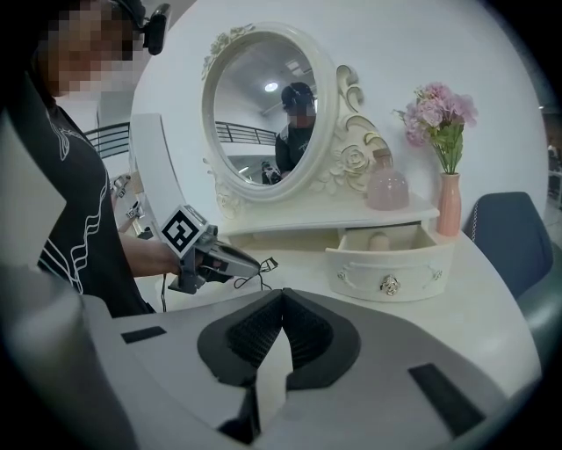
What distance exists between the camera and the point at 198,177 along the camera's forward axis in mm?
662

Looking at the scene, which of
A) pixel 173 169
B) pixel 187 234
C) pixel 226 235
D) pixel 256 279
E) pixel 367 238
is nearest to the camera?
pixel 187 234

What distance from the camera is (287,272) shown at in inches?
11.53

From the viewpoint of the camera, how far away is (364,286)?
15.2 centimetres

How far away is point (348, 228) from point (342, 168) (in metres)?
0.153

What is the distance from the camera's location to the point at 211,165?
0.511 meters

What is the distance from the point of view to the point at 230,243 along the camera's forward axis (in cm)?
49.0

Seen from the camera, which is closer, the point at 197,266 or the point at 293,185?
the point at 197,266

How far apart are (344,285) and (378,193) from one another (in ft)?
0.562

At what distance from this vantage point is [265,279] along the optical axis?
11.39 inches

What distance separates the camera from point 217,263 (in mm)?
221

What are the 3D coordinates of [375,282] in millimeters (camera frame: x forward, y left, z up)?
(141, -121, -74)

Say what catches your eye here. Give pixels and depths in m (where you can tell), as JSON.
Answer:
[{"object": "drawer", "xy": [390, 263], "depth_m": 0.127}, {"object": "oval mirror", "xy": [262, 115]}]

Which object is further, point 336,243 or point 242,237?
point 242,237

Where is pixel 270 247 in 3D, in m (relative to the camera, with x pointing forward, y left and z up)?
(0.443, 0.037, -0.076)

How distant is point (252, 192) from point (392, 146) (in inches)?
16.75

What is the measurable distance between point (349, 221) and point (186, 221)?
0.902 feet

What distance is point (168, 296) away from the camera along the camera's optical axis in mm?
316
